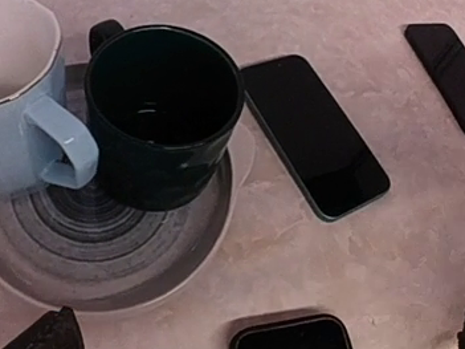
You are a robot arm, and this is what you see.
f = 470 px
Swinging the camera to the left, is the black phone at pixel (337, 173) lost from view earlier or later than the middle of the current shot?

earlier

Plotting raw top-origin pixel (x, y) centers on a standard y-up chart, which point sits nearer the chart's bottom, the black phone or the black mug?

the black mug

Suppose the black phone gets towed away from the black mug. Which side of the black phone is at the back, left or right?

left

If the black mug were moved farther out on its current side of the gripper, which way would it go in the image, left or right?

left

